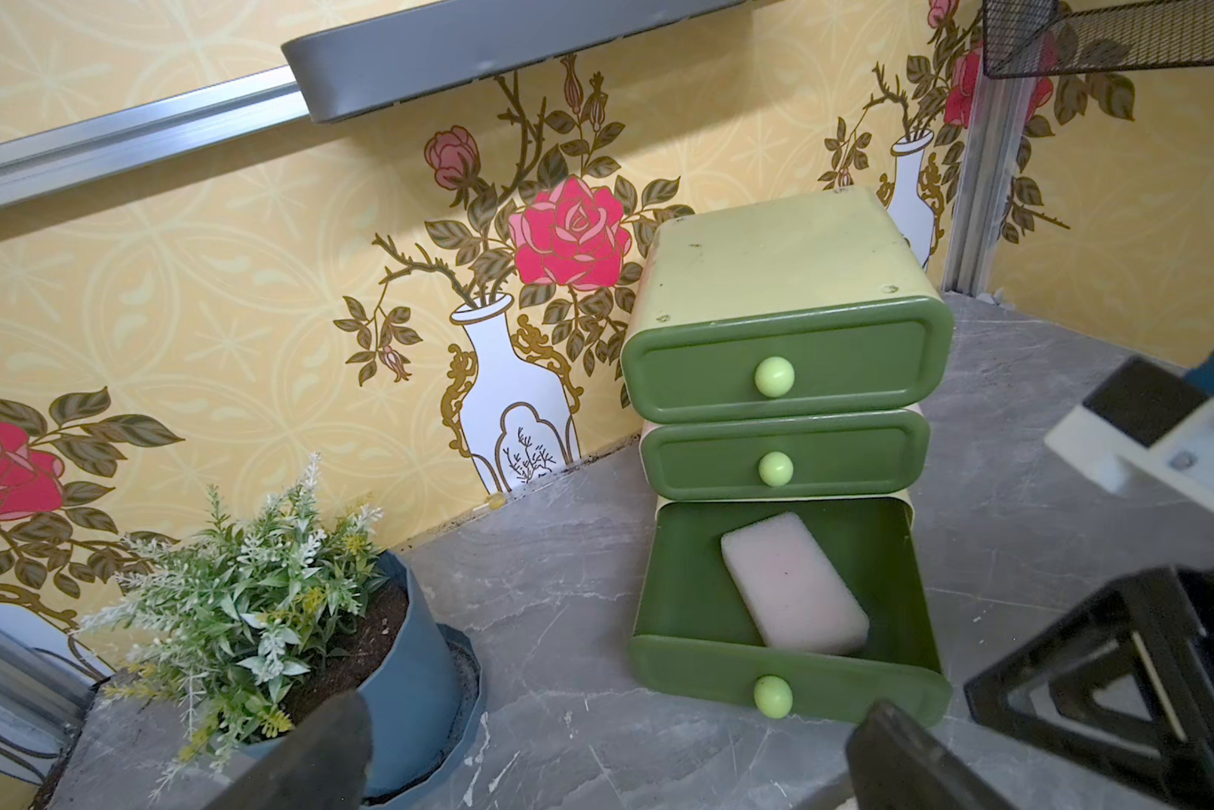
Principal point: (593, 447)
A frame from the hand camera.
> Compute the position of the potted plant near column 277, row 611 relative to the camera in cm. Axis convention: x right, y up, z backward.
(-18.0, -9.0, -28.0)
> xyz of the round light green knob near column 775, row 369 relative to the camera, in cm, axes x right, y up, z backward.
(10.9, 4.1, -31.7)
